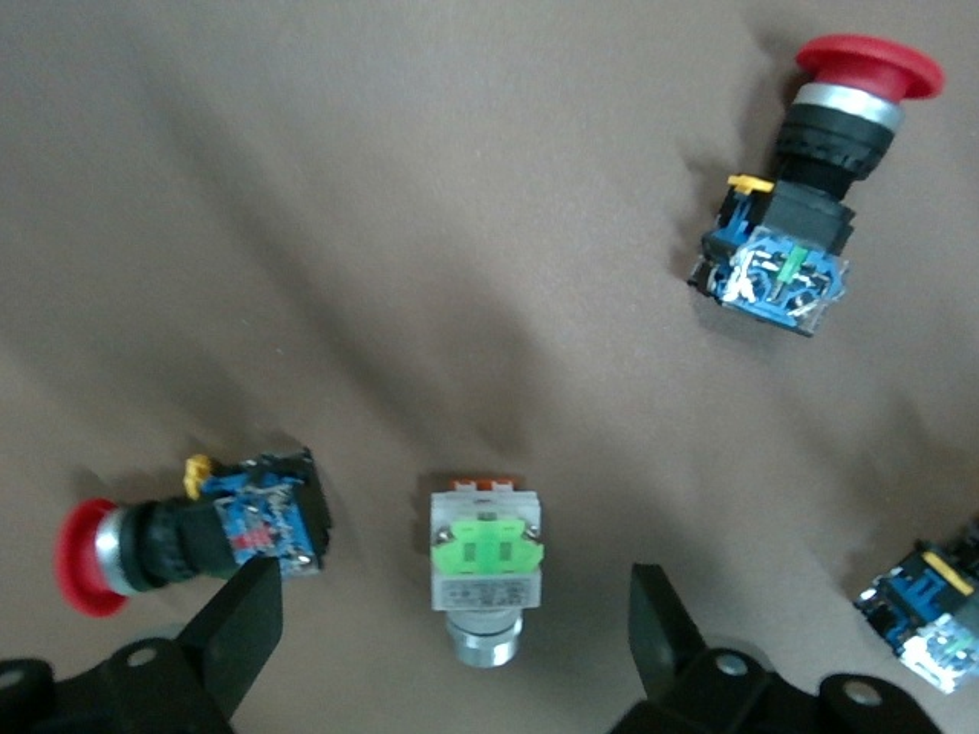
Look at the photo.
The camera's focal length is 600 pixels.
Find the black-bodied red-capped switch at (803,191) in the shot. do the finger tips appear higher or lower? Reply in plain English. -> The finger tips are lower in the shot.
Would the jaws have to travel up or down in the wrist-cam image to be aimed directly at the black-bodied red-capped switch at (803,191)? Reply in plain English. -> Up.
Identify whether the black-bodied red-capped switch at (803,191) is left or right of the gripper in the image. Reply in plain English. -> Pretty sure it's right.
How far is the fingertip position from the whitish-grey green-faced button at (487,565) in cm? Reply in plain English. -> Around 3.0 cm to the whitish-grey green-faced button at (487,565).
